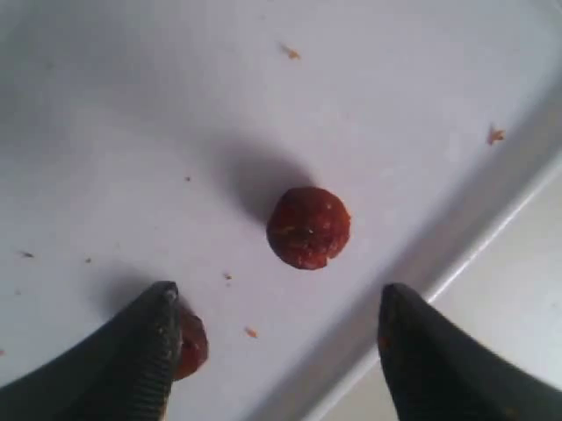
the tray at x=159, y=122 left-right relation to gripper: left
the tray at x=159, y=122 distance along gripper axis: 45 millimetres
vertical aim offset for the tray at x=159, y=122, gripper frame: 43 millimetres up
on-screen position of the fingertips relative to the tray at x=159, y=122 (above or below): below
